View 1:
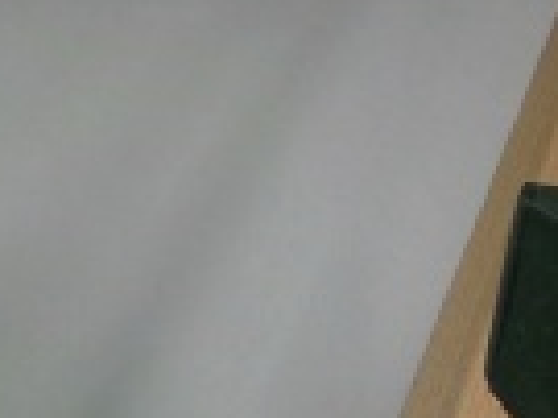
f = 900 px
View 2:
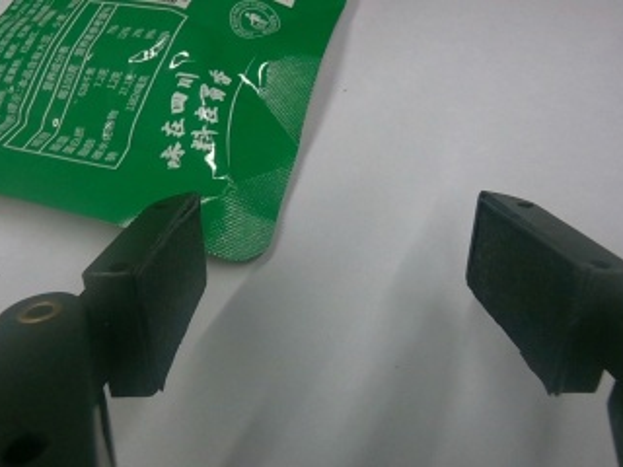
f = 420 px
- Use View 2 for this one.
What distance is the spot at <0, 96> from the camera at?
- around 13.6cm
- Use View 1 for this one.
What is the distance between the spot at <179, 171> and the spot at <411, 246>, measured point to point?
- around 4.6cm
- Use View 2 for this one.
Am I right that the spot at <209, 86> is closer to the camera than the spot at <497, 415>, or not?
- no
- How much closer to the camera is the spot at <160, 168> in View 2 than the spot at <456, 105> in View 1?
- 8.1cm
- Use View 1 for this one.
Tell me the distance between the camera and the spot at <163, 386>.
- around 14.6cm
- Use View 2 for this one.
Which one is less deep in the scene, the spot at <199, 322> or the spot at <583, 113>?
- the spot at <199, 322>
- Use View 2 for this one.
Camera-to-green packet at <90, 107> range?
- around 13.3cm
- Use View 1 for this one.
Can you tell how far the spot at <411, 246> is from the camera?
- around 17.6cm
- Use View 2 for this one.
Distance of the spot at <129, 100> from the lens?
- around 13.2cm
